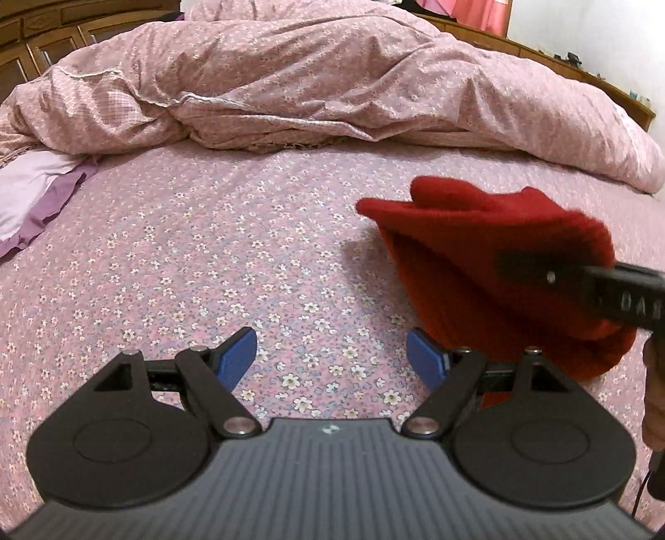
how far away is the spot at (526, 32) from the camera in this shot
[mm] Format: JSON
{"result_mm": 1789}
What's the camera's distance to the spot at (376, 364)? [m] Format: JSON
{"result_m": 0.222}
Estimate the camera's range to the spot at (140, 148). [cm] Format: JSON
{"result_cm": 47.1}
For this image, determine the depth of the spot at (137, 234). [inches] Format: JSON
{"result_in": 12.3}
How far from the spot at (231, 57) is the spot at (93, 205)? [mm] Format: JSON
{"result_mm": 304}
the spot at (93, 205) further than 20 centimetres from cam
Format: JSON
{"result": true}
